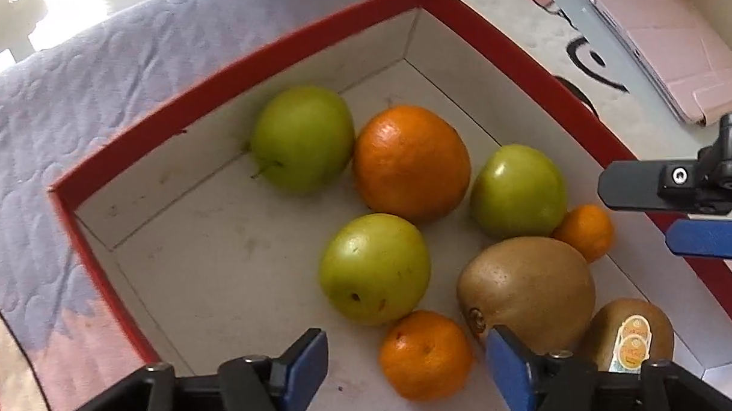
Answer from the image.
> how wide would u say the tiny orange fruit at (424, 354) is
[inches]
around 1.5 in
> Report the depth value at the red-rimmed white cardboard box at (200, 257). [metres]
around 0.195 m
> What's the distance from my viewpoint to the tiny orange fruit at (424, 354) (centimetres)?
around 17.7 cm
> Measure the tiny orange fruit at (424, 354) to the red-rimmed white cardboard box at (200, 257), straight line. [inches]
around 4.4 in
